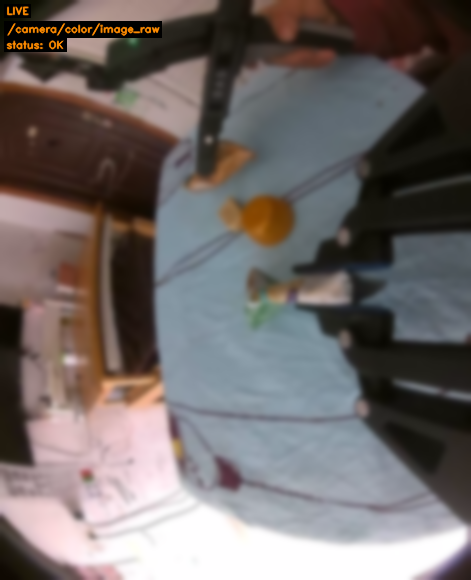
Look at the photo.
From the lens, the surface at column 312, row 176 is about 160 mm away.
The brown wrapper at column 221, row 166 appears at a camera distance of 185 mm.
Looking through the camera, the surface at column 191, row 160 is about 298 mm away.
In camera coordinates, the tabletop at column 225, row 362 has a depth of 193 mm.
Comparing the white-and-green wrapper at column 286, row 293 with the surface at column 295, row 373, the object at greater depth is the surface at column 295, row 373.
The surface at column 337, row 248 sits 82 mm from the camera.
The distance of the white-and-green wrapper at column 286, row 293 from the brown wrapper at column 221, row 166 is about 145 mm.
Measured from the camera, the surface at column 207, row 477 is 182 mm away.
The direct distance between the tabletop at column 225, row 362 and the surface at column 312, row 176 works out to 176 mm.
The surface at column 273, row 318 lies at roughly 167 mm from the camera.
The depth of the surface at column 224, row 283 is 207 mm.
